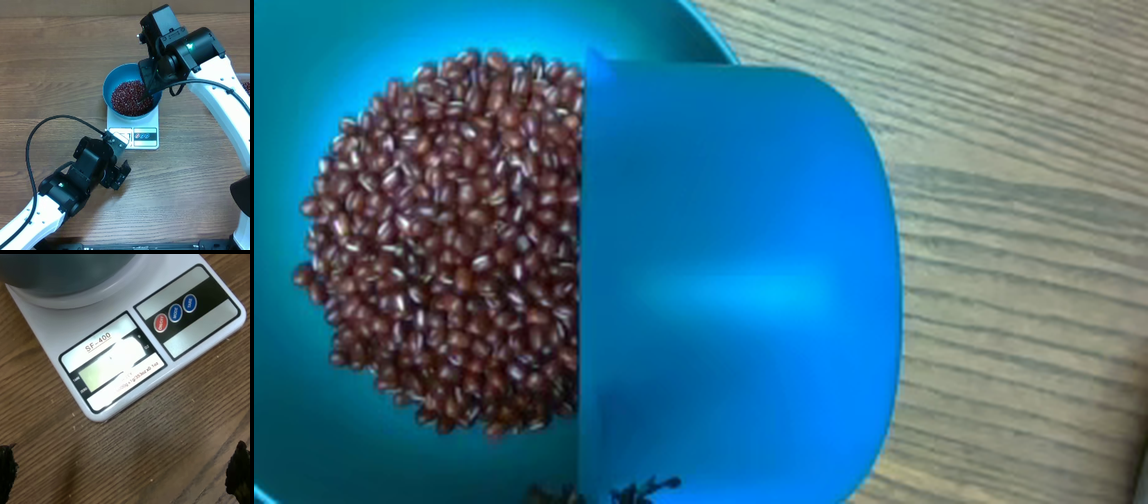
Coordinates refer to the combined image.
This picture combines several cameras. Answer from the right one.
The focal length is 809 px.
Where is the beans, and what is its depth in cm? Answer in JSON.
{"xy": [444, 246], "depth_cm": 24.6}
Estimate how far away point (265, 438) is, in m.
0.219
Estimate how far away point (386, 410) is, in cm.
25.7
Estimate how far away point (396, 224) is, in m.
0.249
